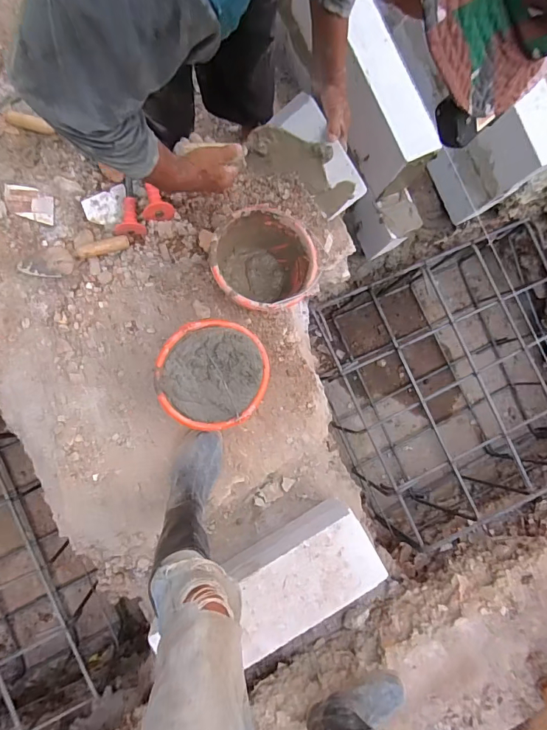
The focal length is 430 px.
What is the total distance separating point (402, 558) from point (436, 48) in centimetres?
153.5

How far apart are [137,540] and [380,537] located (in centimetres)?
95.7

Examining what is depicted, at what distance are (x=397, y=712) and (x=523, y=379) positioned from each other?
138.8cm

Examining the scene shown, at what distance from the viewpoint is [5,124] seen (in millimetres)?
1075

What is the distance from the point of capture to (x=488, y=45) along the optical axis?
0.326 meters

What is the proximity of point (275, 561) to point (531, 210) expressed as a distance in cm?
142.7

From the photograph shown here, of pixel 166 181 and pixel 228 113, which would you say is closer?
pixel 166 181

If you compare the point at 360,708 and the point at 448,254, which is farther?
the point at 448,254

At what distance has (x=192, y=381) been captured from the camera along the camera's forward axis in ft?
3.051

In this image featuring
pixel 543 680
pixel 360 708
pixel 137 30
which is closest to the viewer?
pixel 137 30

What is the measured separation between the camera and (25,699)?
5.148 feet

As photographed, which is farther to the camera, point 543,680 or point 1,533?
point 1,533

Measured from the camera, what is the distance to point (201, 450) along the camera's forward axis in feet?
3.320

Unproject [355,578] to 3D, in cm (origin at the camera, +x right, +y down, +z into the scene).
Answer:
(21.1, 54.8, 110.1)

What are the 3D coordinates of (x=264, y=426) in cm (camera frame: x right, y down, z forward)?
(-2.4, 15.7, 109.6)

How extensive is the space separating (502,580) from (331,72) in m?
1.323

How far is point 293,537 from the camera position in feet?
3.697

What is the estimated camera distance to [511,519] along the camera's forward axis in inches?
60.78

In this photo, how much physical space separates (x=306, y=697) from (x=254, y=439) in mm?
709

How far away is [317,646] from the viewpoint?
1233 mm

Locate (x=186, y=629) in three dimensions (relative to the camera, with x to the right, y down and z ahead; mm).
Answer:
(-115, 350, 567)

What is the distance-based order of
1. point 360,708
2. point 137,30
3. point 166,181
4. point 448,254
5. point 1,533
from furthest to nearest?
point 1,533, point 448,254, point 360,708, point 166,181, point 137,30

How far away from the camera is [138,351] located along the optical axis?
1077mm
